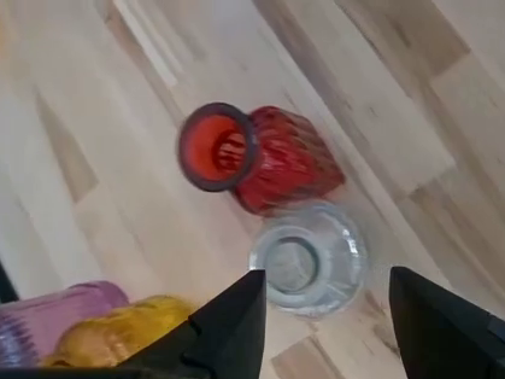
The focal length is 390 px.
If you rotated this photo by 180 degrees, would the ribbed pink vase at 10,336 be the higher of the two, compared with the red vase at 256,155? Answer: yes
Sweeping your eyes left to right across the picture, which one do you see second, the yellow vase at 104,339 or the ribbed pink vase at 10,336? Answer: the yellow vase
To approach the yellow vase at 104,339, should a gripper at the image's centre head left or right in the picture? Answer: left
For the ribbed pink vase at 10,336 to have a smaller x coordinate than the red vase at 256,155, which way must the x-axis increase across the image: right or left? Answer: right
